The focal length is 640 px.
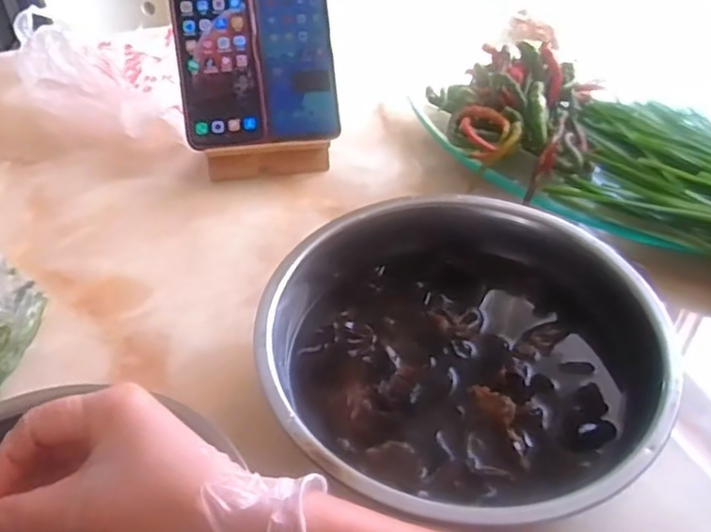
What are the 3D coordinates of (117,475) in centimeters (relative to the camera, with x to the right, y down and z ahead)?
(-9.9, 8.7, 26.8)

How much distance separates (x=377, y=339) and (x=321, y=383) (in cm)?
5.3

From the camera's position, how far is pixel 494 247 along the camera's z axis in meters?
0.51

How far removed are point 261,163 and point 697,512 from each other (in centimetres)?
47.8

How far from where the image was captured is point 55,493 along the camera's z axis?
0.27 meters

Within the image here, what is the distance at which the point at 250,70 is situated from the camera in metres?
0.65

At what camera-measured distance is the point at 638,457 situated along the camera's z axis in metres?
0.35

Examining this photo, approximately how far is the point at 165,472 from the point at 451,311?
10.30 inches

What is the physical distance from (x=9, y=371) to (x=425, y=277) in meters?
0.32

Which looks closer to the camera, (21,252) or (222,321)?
(222,321)

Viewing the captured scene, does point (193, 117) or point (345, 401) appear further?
point (193, 117)

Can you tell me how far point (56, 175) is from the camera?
2.244ft

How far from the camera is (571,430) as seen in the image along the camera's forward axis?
0.40 meters

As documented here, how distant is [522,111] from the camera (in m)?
0.64

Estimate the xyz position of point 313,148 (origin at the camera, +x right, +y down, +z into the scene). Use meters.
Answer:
(-0.043, -0.122, 0.661)

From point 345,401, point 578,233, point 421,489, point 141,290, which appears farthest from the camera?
point 141,290

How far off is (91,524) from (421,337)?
255 millimetres

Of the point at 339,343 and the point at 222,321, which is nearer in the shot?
the point at 339,343

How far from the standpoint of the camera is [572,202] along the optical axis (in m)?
0.61

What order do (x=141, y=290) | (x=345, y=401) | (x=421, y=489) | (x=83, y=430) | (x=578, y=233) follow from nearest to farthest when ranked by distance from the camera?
(x=83, y=430) → (x=421, y=489) → (x=345, y=401) → (x=578, y=233) → (x=141, y=290)

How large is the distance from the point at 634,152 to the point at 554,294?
18.6 centimetres

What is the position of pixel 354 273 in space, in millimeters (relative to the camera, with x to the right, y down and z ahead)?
(-1, 5, 505)

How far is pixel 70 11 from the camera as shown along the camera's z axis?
1238mm
